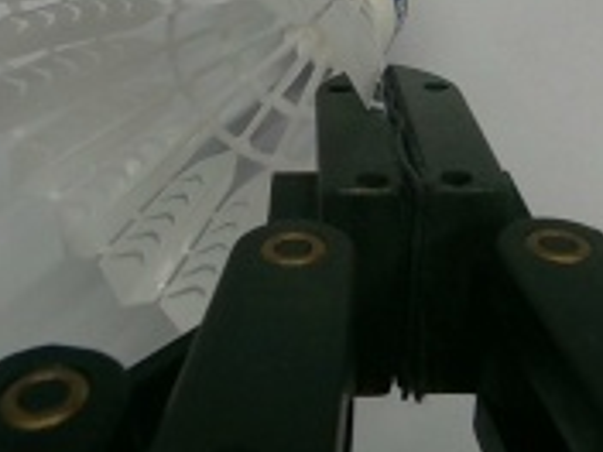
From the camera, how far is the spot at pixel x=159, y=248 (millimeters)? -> 139 millimeters from the camera.
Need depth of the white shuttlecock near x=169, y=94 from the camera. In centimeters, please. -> The camera is 14.3 centimeters from the white shuttlecock near x=169, y=94.
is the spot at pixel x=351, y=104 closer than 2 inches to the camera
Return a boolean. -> False
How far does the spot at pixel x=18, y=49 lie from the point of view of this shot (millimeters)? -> Its depth is about 146 millimeters.
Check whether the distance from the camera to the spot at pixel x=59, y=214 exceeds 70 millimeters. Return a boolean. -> True
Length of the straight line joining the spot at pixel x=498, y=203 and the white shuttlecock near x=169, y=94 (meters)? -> Somewhere around 0.078 meters.
